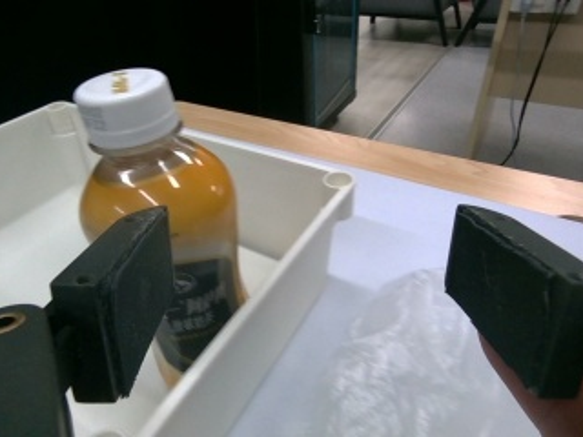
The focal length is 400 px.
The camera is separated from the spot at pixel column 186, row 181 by 14 cm.
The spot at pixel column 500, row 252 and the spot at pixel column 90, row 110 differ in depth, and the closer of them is the spot at pixel column 500, row 252.
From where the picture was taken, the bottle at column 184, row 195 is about 14 cm away.
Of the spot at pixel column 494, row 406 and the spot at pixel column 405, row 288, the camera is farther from the spot at pixel column 405, row 288.
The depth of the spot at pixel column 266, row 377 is 22 cm.
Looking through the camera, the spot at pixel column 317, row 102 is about 166 cm away.
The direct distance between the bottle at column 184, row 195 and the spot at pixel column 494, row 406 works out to 18 cm.
